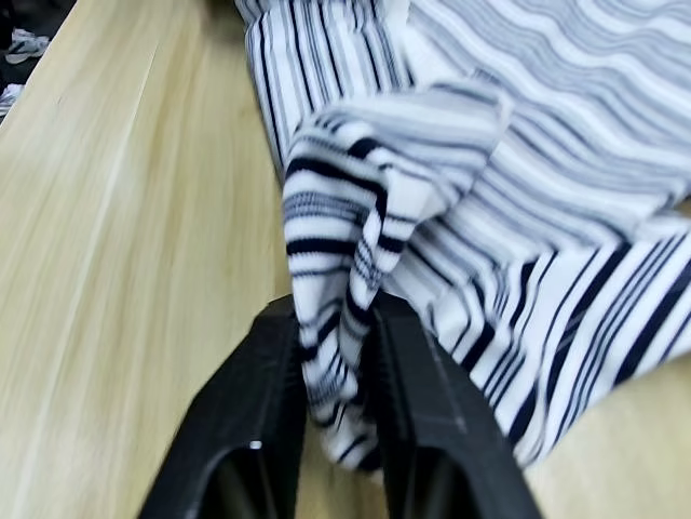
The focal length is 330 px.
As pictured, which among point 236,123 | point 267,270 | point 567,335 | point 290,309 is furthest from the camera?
point 236,123

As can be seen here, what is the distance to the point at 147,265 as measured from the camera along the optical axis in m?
0.139

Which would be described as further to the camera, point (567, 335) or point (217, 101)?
point (217, 101)

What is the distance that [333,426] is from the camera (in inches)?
3.20

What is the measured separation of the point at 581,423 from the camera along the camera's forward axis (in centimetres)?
9.3

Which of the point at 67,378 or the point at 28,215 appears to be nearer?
the point at 67,378

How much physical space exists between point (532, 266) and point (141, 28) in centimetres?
29.9

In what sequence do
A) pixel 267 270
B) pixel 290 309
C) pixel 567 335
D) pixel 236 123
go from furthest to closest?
pixel 236 123, pixel 267 270, pixel 567 335, pixel 290 309

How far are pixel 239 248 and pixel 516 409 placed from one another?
11.5 cm

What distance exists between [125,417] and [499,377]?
12.2 cm

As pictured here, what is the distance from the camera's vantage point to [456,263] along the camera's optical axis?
0.108 metres

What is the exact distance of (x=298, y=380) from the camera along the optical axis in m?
0.068

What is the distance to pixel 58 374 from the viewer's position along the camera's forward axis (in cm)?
12.1

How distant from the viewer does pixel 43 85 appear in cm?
21.1

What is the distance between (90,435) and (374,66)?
0.196 metres

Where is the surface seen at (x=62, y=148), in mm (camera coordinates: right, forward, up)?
(-156, 180, 72)

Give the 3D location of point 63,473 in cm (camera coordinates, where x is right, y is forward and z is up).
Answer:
(-9.2, 10.6, -6.4)

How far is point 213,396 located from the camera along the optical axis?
0.201 feet

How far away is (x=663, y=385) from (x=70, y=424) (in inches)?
7.48

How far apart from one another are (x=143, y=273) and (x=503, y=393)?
0.142 metres

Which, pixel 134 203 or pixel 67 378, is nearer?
pixel 67 378

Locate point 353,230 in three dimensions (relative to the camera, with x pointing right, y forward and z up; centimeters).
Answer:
(0.2, 8.2, 1.2)

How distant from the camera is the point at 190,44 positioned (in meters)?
0.215
